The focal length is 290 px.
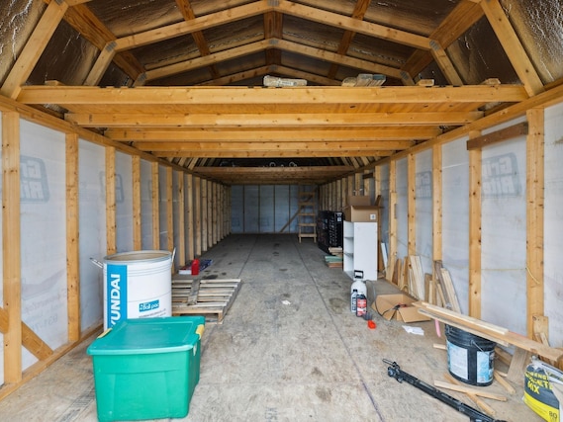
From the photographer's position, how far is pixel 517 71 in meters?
2.28

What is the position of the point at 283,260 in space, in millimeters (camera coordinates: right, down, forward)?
(49, 1245, 7251)

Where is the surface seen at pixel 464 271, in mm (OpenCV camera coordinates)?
(2022, 667, 3201)

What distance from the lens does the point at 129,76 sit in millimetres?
3558

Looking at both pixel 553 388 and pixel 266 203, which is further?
pixel 266 203

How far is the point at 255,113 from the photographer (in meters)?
2.91

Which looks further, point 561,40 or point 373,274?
point 373,274

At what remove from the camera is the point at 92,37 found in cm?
269

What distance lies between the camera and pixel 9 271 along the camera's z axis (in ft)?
7.09

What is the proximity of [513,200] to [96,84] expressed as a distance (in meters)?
4.16

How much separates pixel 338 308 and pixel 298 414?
2.10 metres

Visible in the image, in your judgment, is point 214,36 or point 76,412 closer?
point 76,412

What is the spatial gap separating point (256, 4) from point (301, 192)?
985 centimetres

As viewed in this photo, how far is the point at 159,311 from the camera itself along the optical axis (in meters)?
2.68

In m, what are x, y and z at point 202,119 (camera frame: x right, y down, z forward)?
(-0.81, -0.94, 2.93)

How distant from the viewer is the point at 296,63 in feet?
15.2

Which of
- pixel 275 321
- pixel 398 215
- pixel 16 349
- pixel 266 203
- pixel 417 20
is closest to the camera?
pixel 16 349

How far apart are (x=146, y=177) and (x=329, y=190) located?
7050 millimetres

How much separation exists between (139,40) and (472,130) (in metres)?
3.55

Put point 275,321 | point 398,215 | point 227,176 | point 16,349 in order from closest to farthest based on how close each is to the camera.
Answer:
point 16,349, point 275,321, point 398,215, point 227,176

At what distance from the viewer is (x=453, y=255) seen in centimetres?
340

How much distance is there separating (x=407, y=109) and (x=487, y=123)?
788 millimetres

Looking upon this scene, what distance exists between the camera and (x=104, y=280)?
2.62 m
